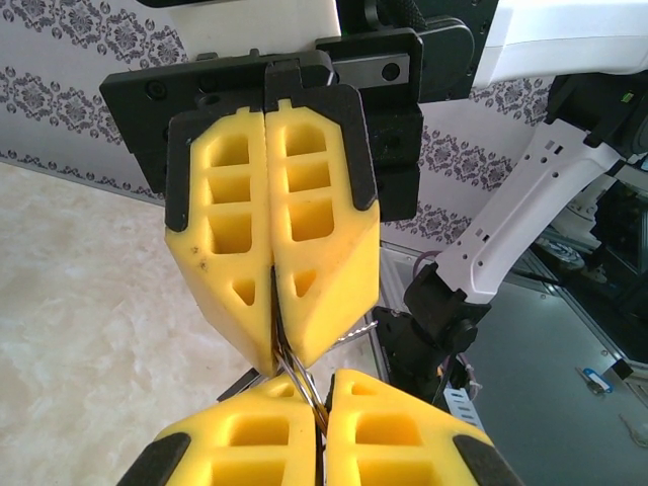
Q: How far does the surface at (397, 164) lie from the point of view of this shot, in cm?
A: 14.9 cm.
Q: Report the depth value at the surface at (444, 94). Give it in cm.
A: 21.3 cm.
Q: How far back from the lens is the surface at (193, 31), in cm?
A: 12.1 cm.
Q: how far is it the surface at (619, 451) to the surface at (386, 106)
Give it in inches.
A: 26.1 in.
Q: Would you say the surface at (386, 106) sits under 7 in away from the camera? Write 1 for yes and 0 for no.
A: 1
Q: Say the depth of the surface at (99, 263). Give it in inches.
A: 18.9 in.
